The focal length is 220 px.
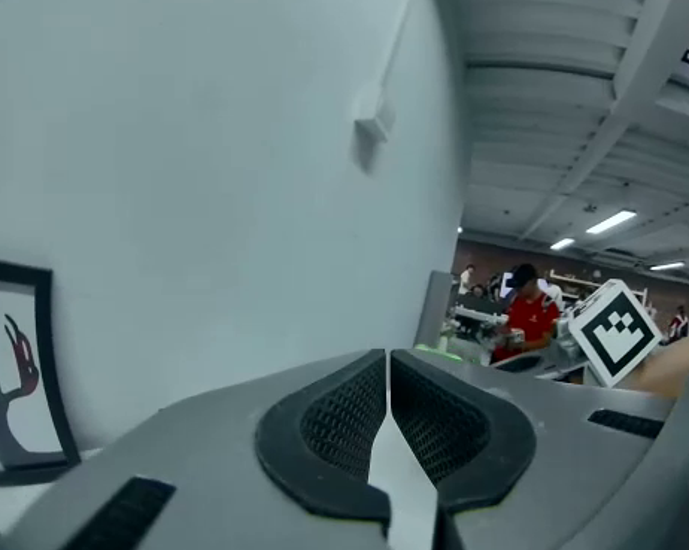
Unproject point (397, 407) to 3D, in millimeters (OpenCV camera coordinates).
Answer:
(24, 66, 103)

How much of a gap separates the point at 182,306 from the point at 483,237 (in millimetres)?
5499

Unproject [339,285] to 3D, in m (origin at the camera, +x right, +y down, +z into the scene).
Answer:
(-0.012, 0.024, 0.516)

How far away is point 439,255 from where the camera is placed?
144.2 cm

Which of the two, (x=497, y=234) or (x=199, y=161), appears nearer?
(x=199, y=161)

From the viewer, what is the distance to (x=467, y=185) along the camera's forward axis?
2042 mm

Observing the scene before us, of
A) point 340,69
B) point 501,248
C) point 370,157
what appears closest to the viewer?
point 340,69

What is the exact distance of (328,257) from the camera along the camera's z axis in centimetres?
45.8

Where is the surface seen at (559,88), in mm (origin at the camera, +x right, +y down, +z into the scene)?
(1444, -1262, 795)

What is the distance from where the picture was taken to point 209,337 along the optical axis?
287mm

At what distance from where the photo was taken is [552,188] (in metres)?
2.22

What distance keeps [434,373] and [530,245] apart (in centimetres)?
578.8

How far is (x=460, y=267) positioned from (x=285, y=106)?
17.264 feet

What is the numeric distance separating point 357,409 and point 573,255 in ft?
21.14

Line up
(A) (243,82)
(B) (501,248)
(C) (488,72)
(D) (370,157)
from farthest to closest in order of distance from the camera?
(B) (501,248) → (C) (488,72) → (D) (370,157) → (A) (243,82)

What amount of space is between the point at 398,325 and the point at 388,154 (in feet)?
2.37

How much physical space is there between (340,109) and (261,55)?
181 mm

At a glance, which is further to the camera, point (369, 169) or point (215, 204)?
point (369, 169)

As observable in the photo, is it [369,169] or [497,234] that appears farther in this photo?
[497,234]

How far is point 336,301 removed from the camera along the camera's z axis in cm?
52.1

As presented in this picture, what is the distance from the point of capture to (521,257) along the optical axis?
13.681ft

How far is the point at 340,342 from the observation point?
586 millimetres

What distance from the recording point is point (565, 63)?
0.65 metres
